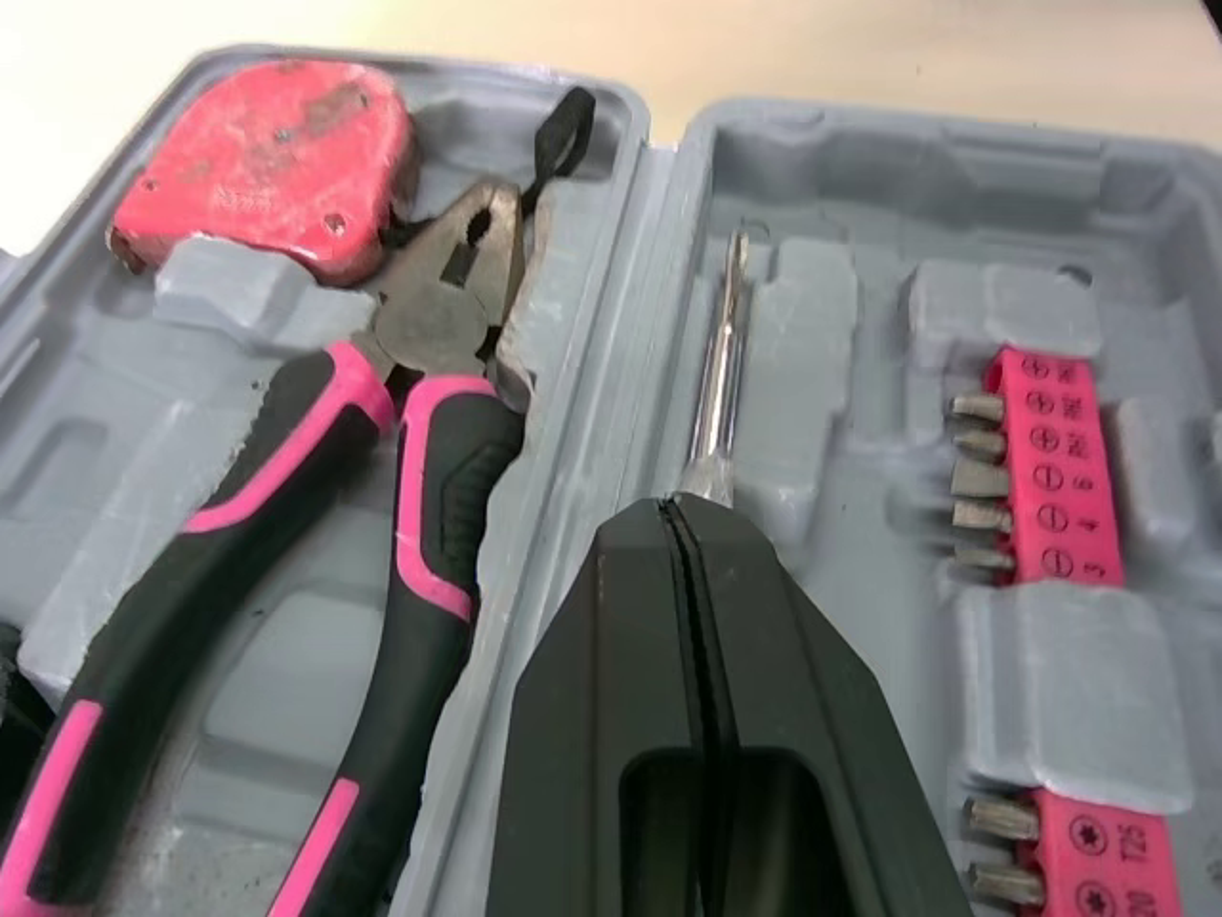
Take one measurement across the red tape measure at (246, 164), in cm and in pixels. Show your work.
True span ≈ 5.5 cm
Endpoints: (152, 156), (397, 177)
Span in the image = √((397 − 152)² + (177 − 156)²) = 246 px
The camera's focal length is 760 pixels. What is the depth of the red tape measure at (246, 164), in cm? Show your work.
Distance = focal length × true span / span in the image = 760 × 5.5 / 246 = 17.0 cm
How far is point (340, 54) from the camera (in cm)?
18.1
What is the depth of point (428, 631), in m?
0.112
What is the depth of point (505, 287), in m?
0.151
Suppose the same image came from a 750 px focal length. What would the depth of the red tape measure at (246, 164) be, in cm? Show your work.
Distance = focal length × true span / span in the image = 750 × 5.5 / 246 = 16.8 cm
